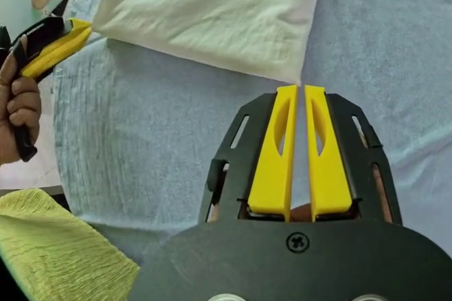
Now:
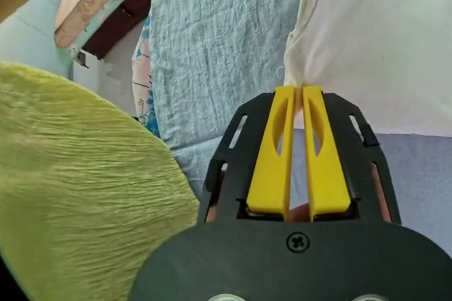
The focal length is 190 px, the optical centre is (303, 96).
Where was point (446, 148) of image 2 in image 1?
[203, 75]
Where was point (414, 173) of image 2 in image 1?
[165, 90]
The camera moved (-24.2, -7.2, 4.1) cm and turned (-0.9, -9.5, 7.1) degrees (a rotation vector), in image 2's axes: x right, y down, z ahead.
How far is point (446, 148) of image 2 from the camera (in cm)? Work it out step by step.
In image 1: (203, 75)
Lens distortion: too large to triangulate
Estimated depth ≈ 17.4 cm
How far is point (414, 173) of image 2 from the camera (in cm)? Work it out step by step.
In image 1: (165, 90)
Lens distortion: too large to triangulate
Estimated depth ≈ 16.9 cm
